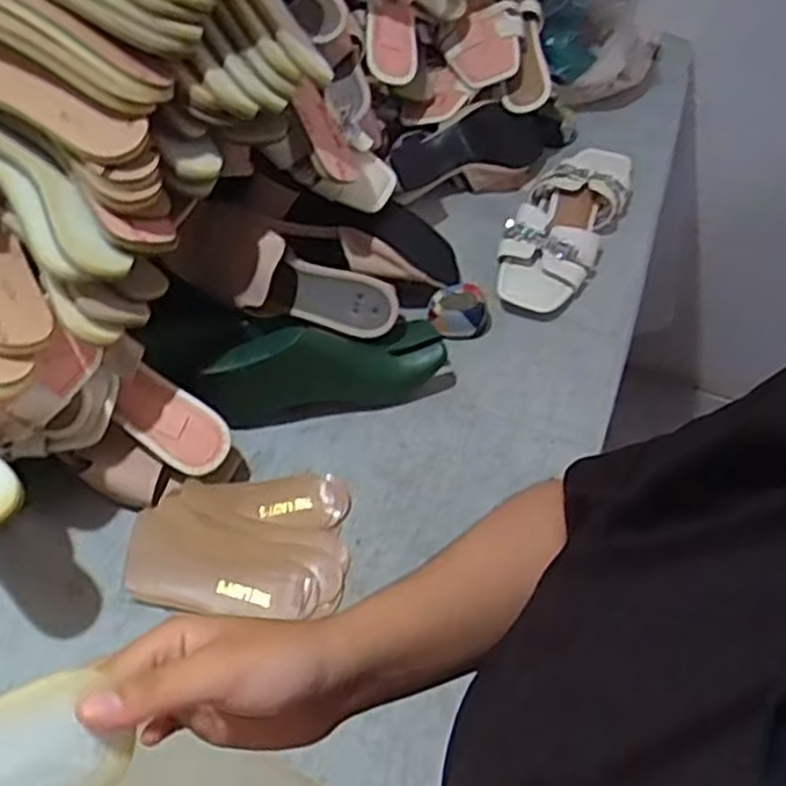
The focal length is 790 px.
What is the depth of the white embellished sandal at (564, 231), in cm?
90.6
